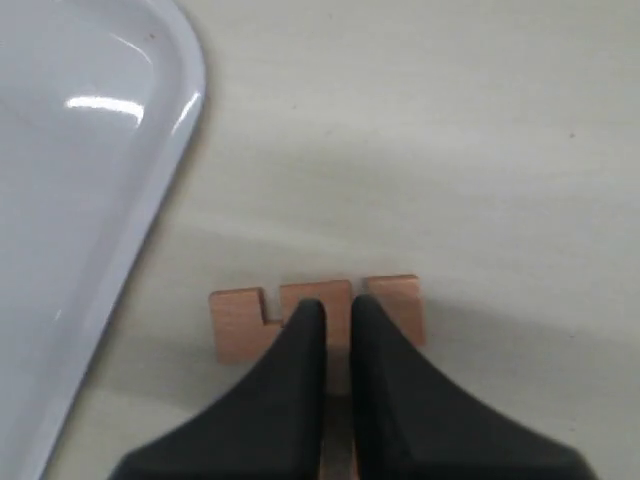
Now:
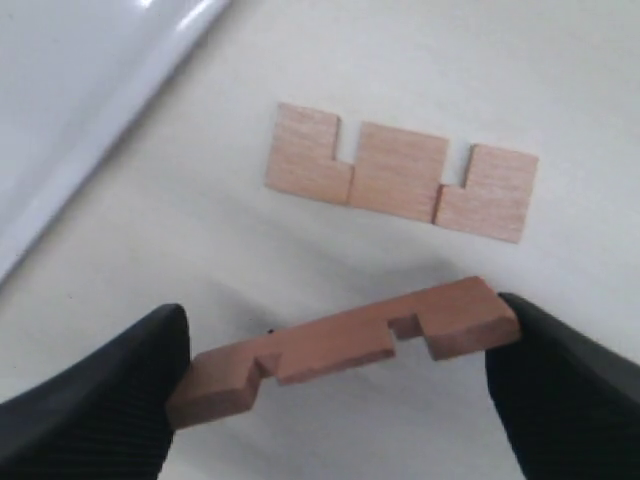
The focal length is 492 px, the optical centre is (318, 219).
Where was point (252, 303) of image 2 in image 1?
hidden
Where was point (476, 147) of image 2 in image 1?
[367, 280]
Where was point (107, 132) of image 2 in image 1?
[81, 363]
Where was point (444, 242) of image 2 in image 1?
hidden
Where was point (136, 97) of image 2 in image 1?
[95, 330]
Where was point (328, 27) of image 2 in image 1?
[227, 224]
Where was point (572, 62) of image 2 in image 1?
[417, 195]
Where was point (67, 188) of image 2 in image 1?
[63, 415]
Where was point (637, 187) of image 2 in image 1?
[497, 270]
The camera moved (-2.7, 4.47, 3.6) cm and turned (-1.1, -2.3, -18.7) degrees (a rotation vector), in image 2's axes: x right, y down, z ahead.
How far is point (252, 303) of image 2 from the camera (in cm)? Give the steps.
Match in image 1: hidden, so can't triangulate
Depth ≈ 15.5 cm
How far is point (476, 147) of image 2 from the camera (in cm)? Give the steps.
Match in image 1: (367, 280)
Lens distortion: small
With the camera's turn undone = (367, 280) rotated by (1.1, 2.3, 18.7) degrees = (366, 287)
Shift in y = 287 − 147 = 140 px
Pixels from centre = 287 − 219 = 68 px
Depth = (focal length × move down − pixels from centre × move ahead) ÷ shift = (492 × 4.47 − 68 × 3.6) ÷ 140 = (2199.24 − 244.8) ÷ 140 = 1954.44 ÷ 140 = 14.0 cm
